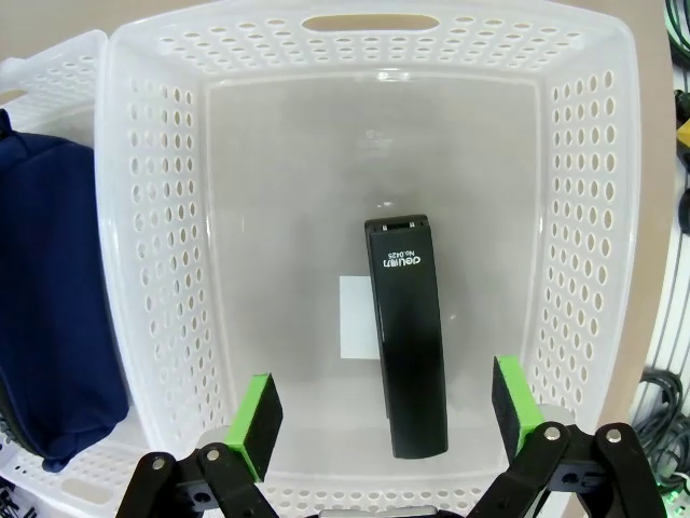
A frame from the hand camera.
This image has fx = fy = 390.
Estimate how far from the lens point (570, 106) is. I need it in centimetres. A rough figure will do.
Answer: approx. 16 cm
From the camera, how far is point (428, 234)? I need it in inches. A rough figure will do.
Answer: approx. 7 in
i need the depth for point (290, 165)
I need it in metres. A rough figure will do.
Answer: approx. 0.20 m
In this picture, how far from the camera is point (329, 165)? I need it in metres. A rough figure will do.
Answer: approx. 0.20 m
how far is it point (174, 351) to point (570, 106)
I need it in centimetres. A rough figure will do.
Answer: approx. 23 cm
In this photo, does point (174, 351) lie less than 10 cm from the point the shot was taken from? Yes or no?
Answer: no
